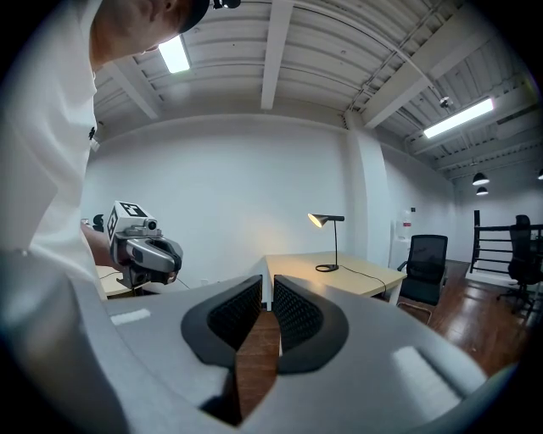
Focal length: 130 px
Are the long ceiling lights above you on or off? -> On
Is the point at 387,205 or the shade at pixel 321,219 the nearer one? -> shade at pixel 321,219
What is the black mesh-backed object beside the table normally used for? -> Sitting on
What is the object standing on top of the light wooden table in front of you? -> A desk lamp
